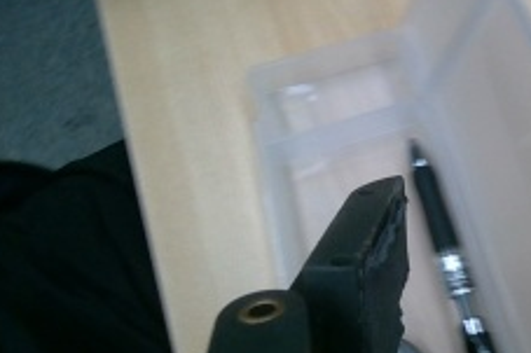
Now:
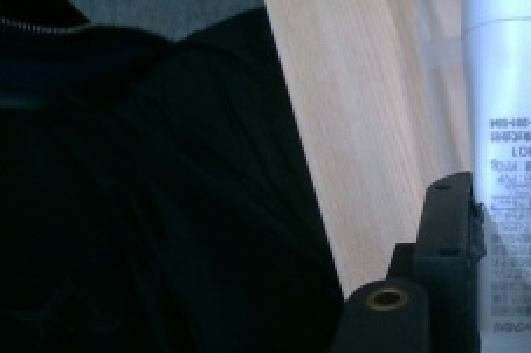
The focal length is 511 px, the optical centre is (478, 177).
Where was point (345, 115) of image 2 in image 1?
[196, 216]
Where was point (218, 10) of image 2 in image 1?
hidden
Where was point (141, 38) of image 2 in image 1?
[21, 170]
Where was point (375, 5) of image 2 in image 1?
[230, 114]
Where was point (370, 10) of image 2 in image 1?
[225, 118]
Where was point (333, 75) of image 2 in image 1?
[186, 180]
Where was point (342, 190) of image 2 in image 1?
[190, 289]
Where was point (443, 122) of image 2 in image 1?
[292, 214]
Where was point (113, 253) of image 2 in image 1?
out of view
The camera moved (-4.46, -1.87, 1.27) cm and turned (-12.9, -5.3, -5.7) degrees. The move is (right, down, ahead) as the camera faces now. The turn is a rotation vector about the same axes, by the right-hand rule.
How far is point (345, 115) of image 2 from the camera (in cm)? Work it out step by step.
Match in image 1: (196, 216)
Lens distortion: small
Corrected for the turn = (196, 216) rotated by (12.9, 5.3, 5.7) degrees = (255, 76)
Shift in x = 255 - 345 = -90 px
Pixels from centre = 255 - 478 = -223 px
Depth = (focal length * move right - pixels from centre * move ahead) / shift = (511 * (-4.46) - (-223) * 1.27) / (-90) = (-2279.06 - (-283.21)) / (-90) = -1995.85 / (-90) = 22.2 cm
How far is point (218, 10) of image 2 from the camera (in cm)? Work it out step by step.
Match in image 1: hidden, so can't triangulate
Depth by eye ~ 96.5 cm
